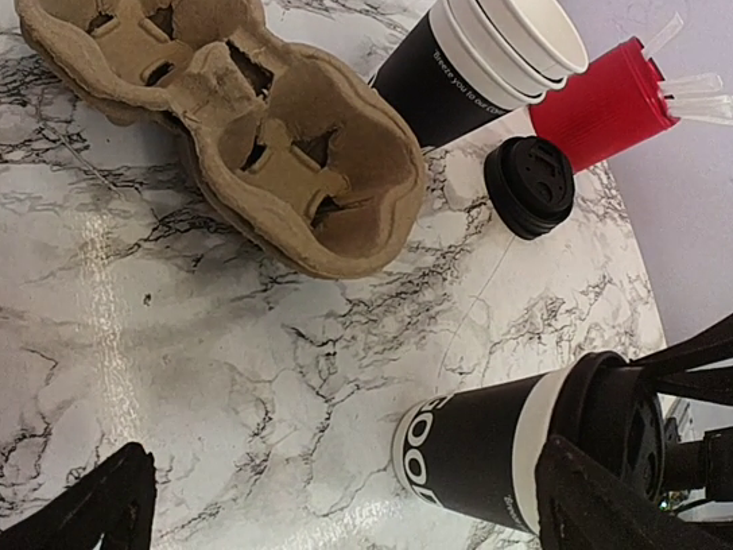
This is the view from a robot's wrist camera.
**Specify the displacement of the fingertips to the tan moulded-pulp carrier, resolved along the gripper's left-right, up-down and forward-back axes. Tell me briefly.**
To get to the tan moulded-pulp carrier: 2.0 inches left, 2.4 inches up and 5.0 inches forward.

